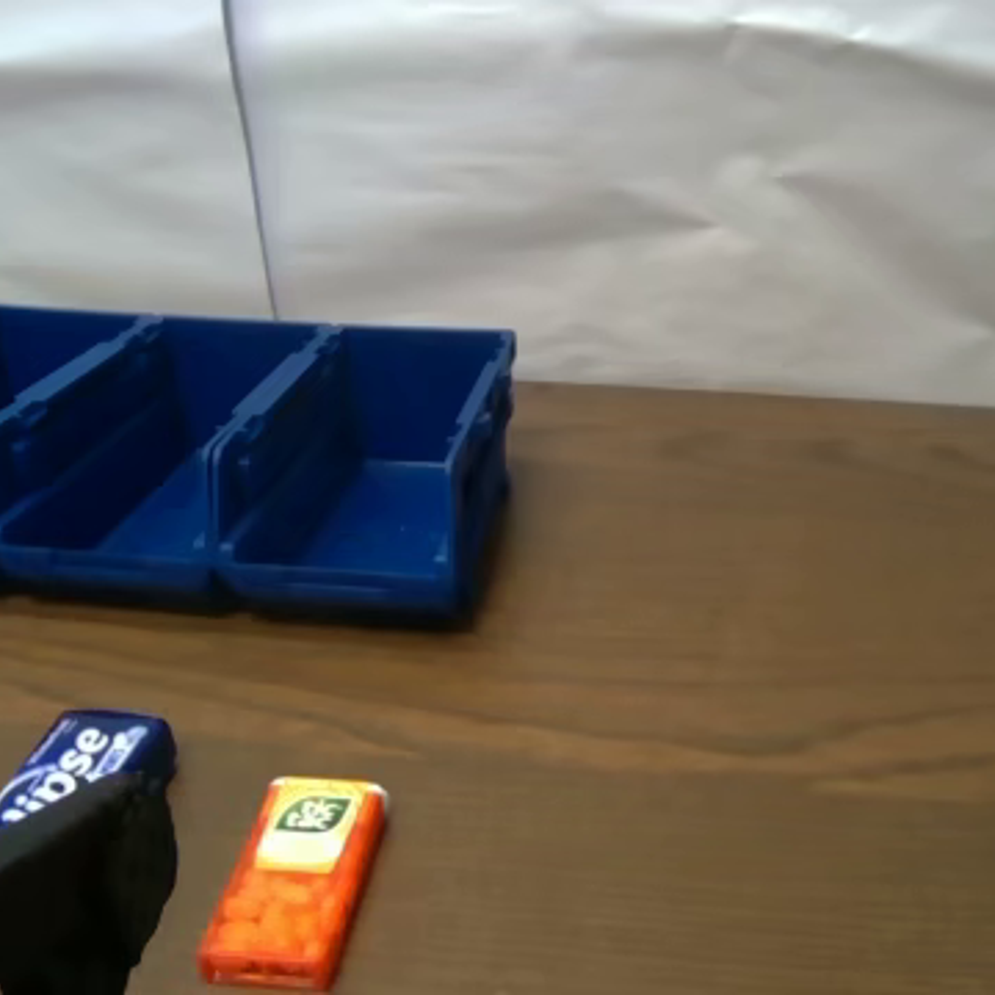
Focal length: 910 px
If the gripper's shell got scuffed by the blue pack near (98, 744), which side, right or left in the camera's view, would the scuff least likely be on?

Right

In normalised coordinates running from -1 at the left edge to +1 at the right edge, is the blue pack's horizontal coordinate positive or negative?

Negative

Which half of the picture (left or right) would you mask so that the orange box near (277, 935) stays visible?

Right

